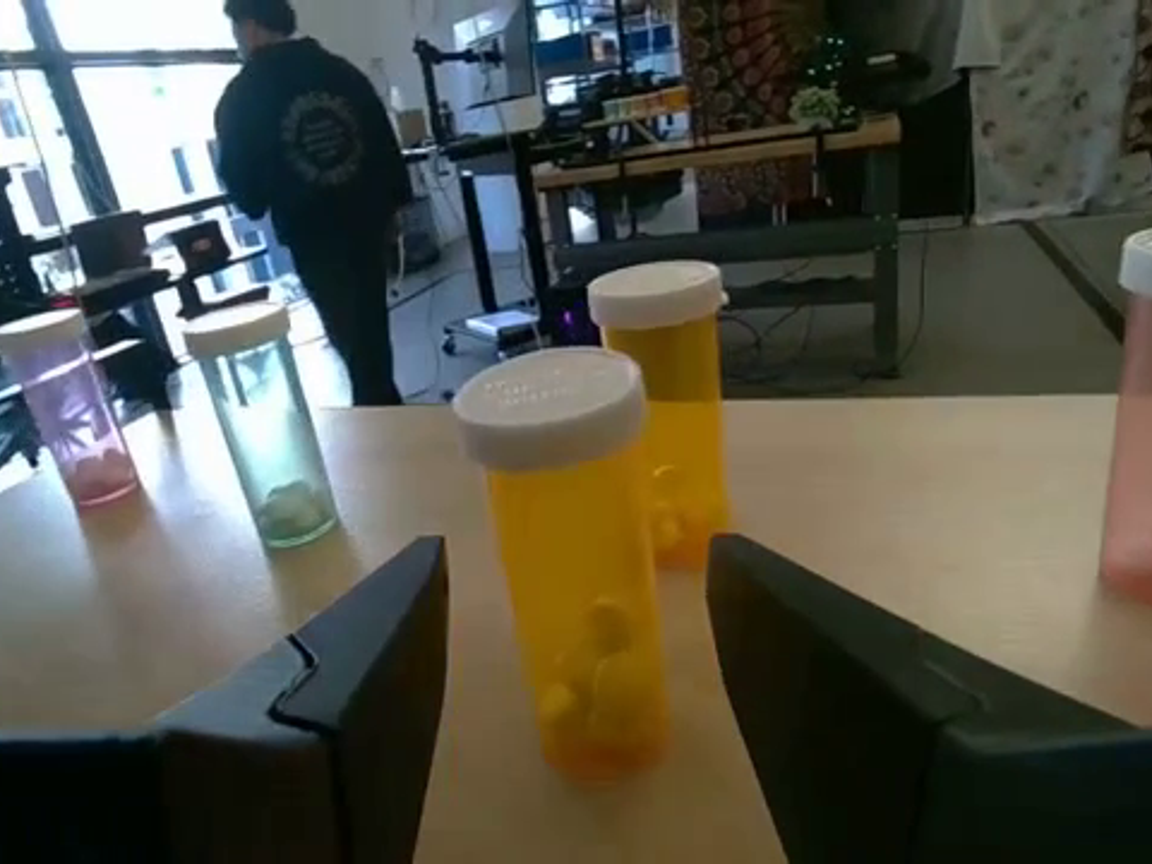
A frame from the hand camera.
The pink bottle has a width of 23 mm.
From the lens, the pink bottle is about 254 mm away.
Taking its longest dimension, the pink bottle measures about 66 mm.
